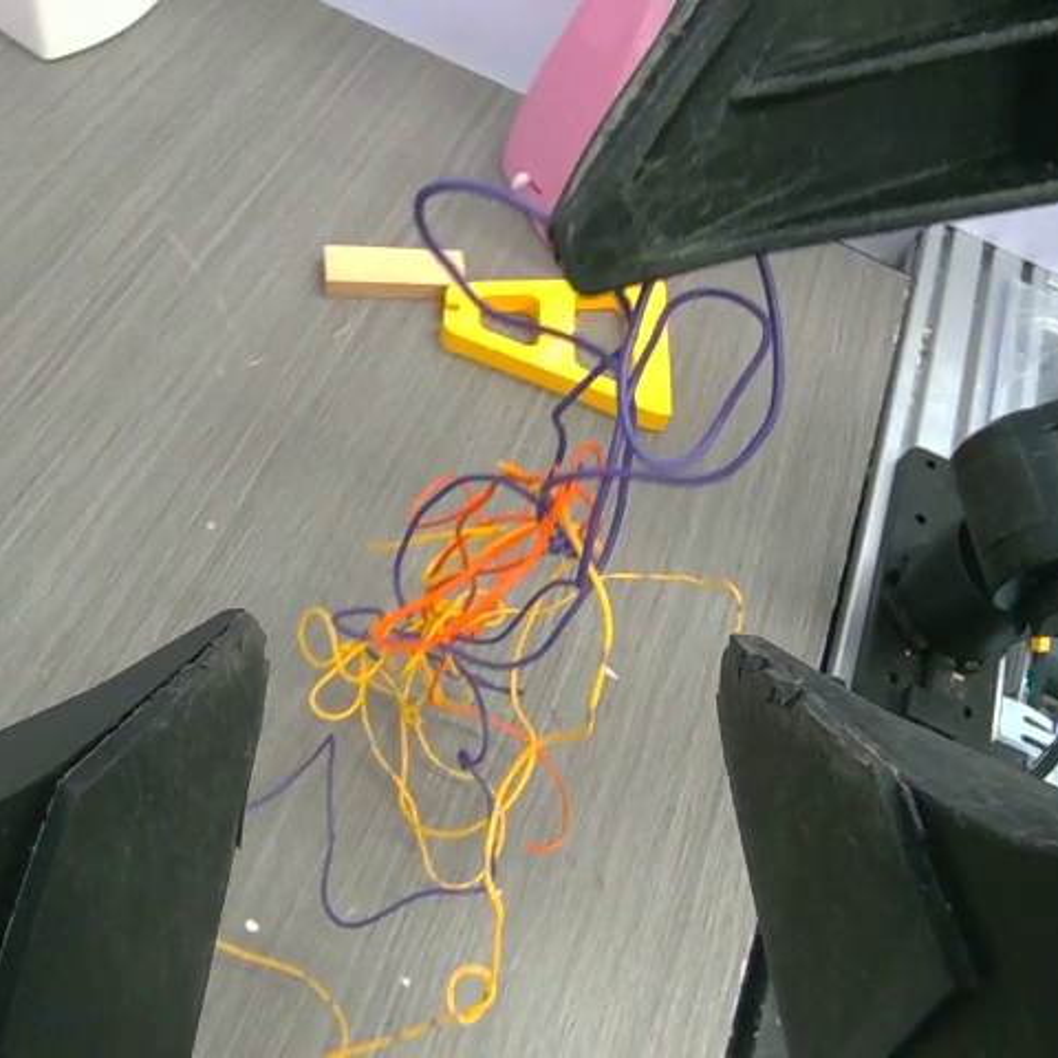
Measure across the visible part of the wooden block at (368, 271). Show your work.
Physical span: about 6.5 cm
Opposite edges: (324, 270), (445, 274)
Span in pixels = sqrt((445 - 324)^2 + (274 - 270)^2) = 121 px
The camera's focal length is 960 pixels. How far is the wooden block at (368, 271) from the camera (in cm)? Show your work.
Distance = focal length * physical span / span in pixels = 960 * 6.5 / 121 = 51.6 cm
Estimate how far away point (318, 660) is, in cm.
41.6
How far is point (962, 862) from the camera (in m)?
0.071
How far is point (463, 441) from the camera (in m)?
0.486
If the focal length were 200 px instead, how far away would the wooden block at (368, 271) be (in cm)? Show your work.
Distance = focal length * physical span / span in pixels = 200 * 6.5 / 121 = 10.7 cm
